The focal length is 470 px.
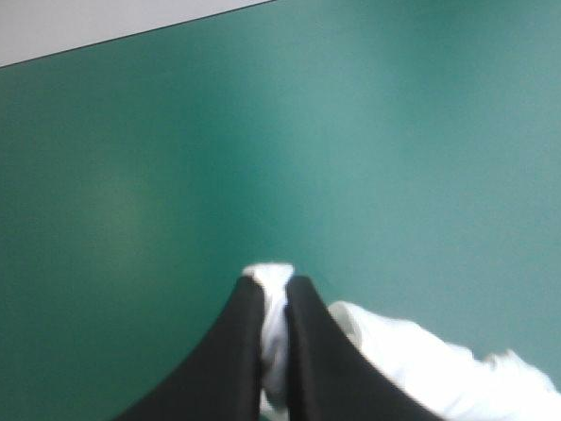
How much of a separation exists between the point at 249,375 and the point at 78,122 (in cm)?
38.1

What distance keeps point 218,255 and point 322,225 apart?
77 mm

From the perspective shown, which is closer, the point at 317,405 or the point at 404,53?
the point at 317,405

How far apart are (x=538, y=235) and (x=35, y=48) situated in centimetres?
45.3

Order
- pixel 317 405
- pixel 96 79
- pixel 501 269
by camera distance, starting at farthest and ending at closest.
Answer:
1. pixel 96 79
2. pixel 501 269
3. pixel 317 405

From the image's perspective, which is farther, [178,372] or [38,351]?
[38,351]

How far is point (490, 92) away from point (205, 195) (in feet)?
0.75

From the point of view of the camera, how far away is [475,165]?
1.089 ft

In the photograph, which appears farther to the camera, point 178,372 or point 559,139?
point 559,139

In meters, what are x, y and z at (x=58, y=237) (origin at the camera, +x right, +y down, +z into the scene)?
(-0.171, 0.021, 0.360)

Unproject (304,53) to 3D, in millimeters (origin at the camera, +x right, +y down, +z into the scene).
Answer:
(21, -135, 395)

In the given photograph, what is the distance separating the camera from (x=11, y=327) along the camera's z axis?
0.34 metres

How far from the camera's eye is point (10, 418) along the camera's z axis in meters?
0.31

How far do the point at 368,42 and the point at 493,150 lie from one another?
5.40 inches

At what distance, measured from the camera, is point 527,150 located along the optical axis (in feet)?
1.08

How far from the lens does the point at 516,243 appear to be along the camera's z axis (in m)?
0.31

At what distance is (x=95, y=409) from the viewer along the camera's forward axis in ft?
1.00

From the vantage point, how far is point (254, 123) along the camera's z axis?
375mm

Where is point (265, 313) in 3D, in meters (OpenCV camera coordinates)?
(-0.003, 0.022, 0.101)

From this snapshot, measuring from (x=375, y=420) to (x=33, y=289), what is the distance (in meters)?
0.34

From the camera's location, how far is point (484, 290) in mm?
299

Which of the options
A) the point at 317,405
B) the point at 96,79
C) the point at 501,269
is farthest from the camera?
the point at 96,79

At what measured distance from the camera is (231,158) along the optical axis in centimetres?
36.5
